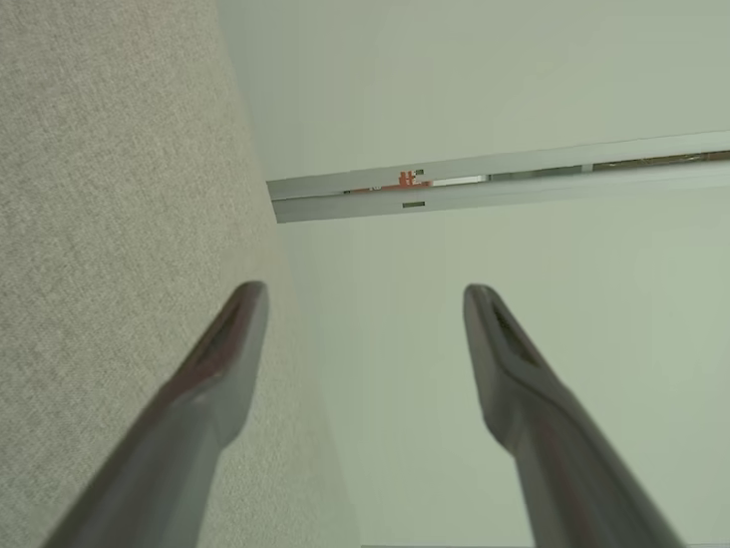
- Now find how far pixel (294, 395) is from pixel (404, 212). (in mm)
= 399
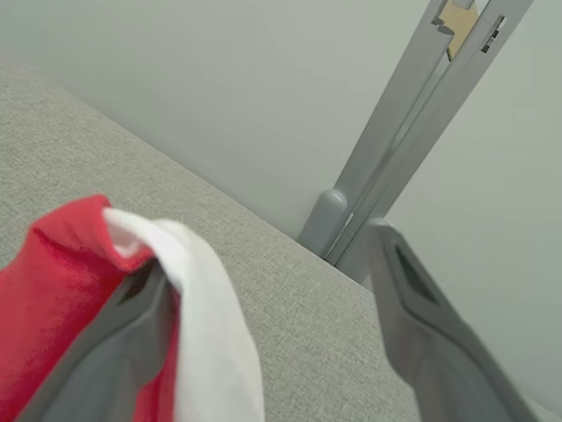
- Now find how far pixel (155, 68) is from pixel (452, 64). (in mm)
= 381
